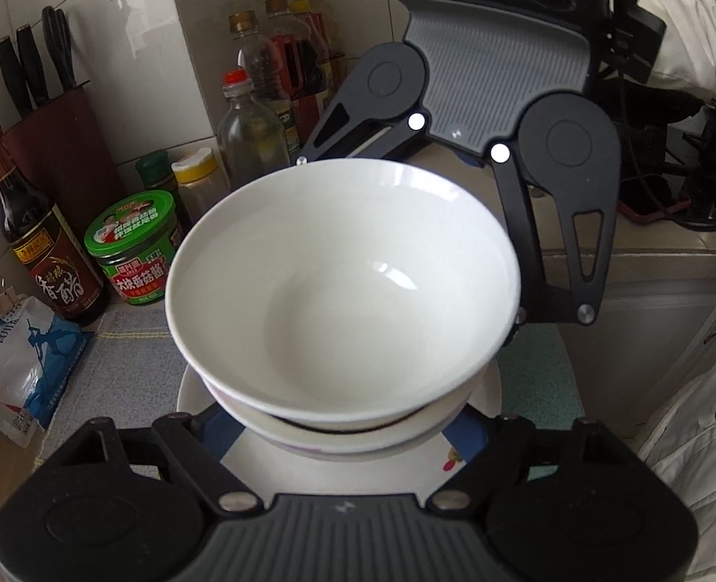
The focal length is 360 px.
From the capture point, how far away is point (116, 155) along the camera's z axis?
36.0 centimetres

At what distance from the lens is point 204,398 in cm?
19.5

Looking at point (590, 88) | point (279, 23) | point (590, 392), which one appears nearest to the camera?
point (590, 88)

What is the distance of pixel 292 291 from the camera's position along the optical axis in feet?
0.496

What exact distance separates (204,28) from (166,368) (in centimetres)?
35.8

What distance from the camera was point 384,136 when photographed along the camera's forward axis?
150mm

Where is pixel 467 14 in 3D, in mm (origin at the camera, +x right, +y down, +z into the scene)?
(45, -111, 109)

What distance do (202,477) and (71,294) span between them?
1.126 ft

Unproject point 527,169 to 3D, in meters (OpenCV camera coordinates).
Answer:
(0.062, -0.045, 0.117)

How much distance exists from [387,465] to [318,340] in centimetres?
9.0

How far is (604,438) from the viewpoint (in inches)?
3.00

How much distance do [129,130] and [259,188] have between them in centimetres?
34.1

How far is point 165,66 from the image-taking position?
0.959 ft

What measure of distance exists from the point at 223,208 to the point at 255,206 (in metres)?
0.014

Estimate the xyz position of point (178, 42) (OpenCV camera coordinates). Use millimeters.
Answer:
(-180, -259, 275)

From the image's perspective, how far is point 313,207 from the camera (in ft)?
0.496

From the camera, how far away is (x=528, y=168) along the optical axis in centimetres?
11.7

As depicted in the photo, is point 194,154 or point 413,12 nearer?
point 413,12

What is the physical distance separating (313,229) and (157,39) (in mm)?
325

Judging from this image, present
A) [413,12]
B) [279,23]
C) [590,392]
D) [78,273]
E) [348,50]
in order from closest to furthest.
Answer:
[413,12] → [78,273] → [279,23] → [590,392] → [348,50]

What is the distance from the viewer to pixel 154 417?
0.226m

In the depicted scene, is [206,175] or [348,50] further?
[348,50]
